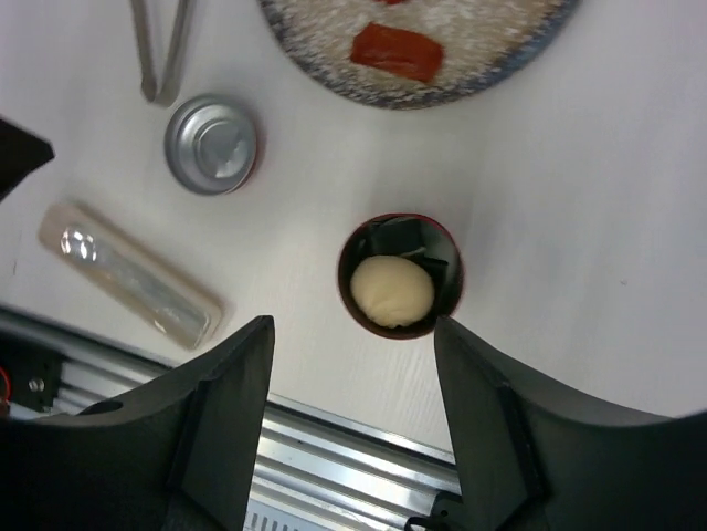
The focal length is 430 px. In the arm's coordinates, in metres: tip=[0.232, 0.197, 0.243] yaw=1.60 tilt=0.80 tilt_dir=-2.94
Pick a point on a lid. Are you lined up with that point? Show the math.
Lid: pixel (210, 137)
Going straight down, the gripper lands at: (393, 282)
Error right in the image ≈ -0.179 m
Error up in the image ≈ 0.122 m
Image right, in the arm's axes = (cos(yaw), sin(yaw)) = (cos(1.60), sin(1.60)) = (-0.029, 1.000)
Image up, in the arm's axes = (-sin(yaw), cos(yaw)) = (-1.000, -0.029)
Move = error right × image right + error up × image up = -0.179 × (-0.029, 1.000) + 0.122 × (-1.000, -0.029) = (-0.117, -0.183) m
Target = tip + move = (0.232, 0.197) + (-0.117, -0.183) = (0.115, 0.014) m
Distance to move = √((-0.117)² + (-0.183)²) = 0.217 m
Lined up (within 0.02 m)? 0.217 ≥ 0.02, so no
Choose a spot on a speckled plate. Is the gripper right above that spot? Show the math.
Speckled plate: pixel (489, 38)
Going straight down, the gripper lands at: (393, 282)
Error right in the image ≈ 0.069 m
Error up in the image ≈ 0.185 m
Image right, in the arm's axes = (cos(yaw), sin(yaw)) = (cos(1.60), sin(1.60)) = (-0.029, 1.000)
Image up, in the arm's axes = (-sin(yaw), cos(yaw)) = (-1.000, -0.029)
Move = error right × image right + error up × image up = 0.069 × (-0.029, 1.000) + 0.185 × (-1.000, -0.029) = (-0.187, 0.064) m
Target = tip + move = (0.232, 0.197) + (-0.187, 0.064) = (0.045, 0.261) m
Distance to move = √((-0.187)² + 0.064²) = 0.198 m
Lined up (within 0.02 m)? 0.198 ≥ 0.02, so no
